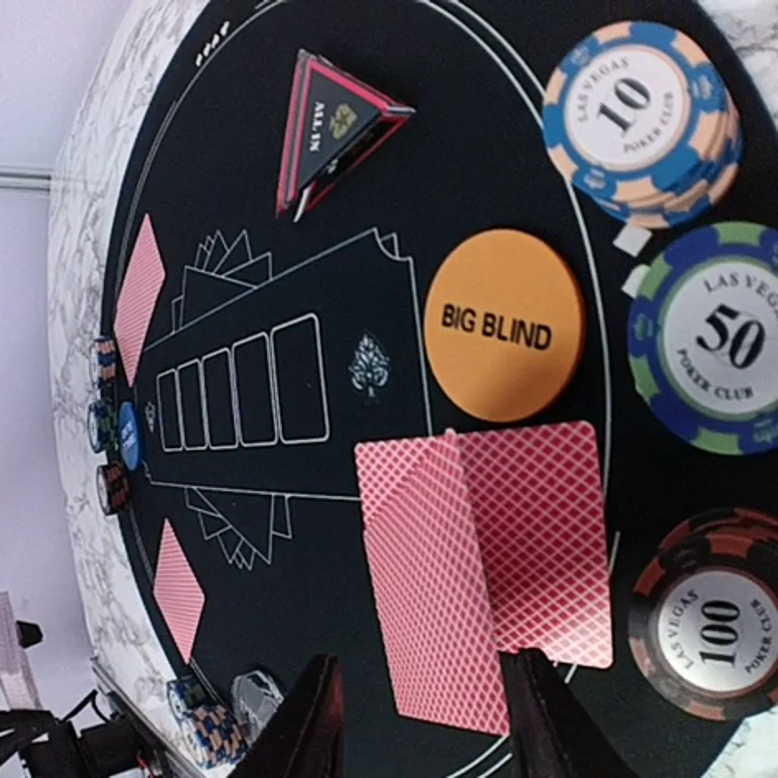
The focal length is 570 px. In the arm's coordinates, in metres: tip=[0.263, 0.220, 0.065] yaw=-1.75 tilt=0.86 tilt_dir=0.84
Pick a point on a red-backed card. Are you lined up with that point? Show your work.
Red-backed card: pixel (422, 544)
Spot straight below the gripper: (577, 591)
Offset right in the picture: about -0.050 m
Offset up in the picture: about 0.003 m
Picture right, in the arm's axes = (cos(yaw), sin(yaw)) = (cos(-1.75), sin(-1.75)) = (-0.178, -0.984)
Picture up, in the arm's axes = (-sin(yaw), cos(yaw)) = (0.984, -0.178)
Move = offset right * picture right + offset up * picture up = -0.050 * (-0.178, -0.984) + 0.003 * (0.984, -0.178) = (0.012, 0.049) m
Goal = tip + move = (0.263, 0.220) + (0.012, 0.049) = (0.275, 0.269) m
Length of the move = sqrt(0.012^2 + 0.049^2) = 0.050 m
Lined up (within 0.02 m)? 0.050 >= 0.02, so no
